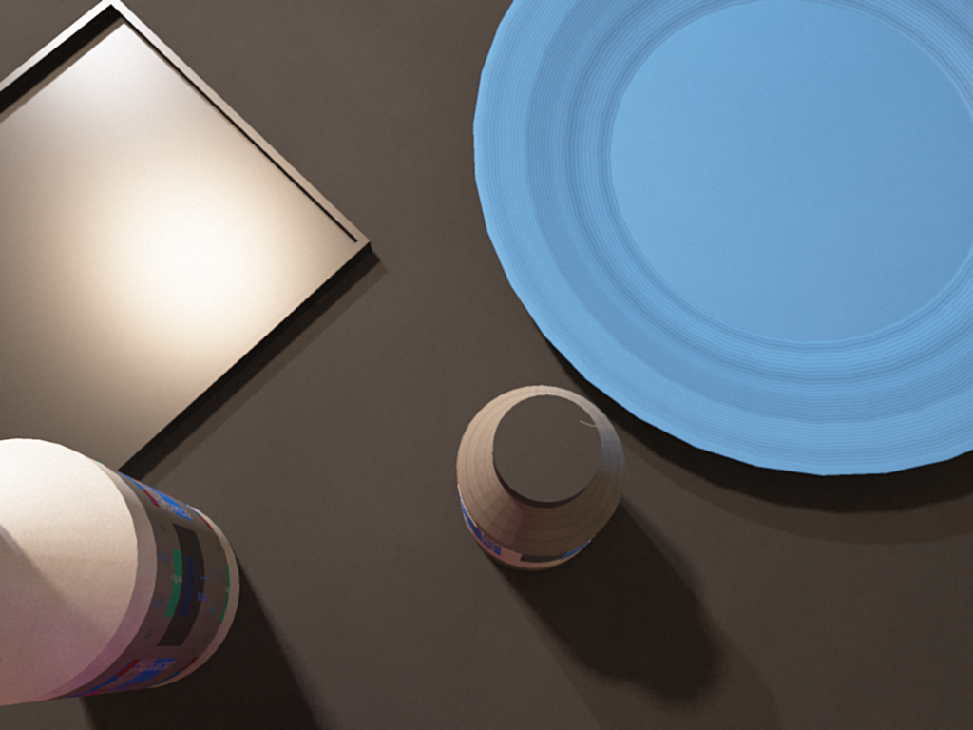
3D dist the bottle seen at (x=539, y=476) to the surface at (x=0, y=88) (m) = 0.291
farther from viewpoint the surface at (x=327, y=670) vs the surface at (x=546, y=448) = surface at (x=327, y=670)
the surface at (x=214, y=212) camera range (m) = 0.413
